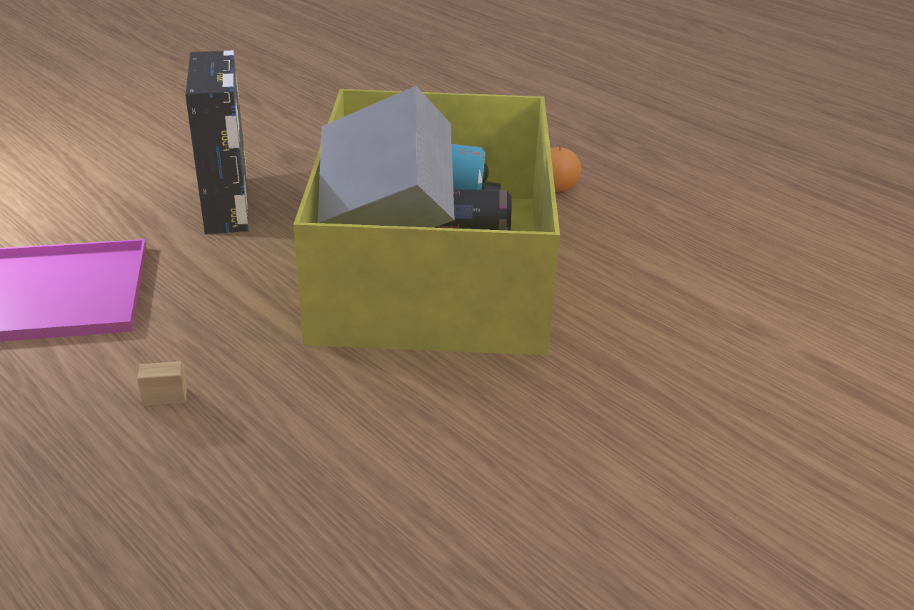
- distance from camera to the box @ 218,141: 1.3 m.
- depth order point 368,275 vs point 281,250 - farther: Point 281,250.
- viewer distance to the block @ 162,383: 1.1 m.
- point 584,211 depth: 1.5 m.
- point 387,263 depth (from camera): 1.1 m.
